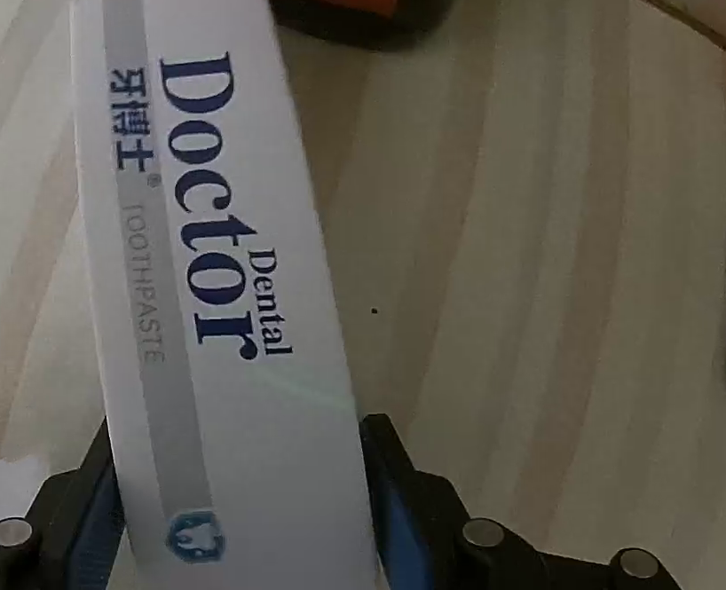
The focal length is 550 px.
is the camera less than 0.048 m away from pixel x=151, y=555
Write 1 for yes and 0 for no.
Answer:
0
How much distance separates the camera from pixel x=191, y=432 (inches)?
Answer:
4.0 in
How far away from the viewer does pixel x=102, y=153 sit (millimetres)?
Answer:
106 mm
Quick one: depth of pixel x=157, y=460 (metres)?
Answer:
0.100 m
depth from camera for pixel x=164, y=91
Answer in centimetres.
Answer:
11.2 cm
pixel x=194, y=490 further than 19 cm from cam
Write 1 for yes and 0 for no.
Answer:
0
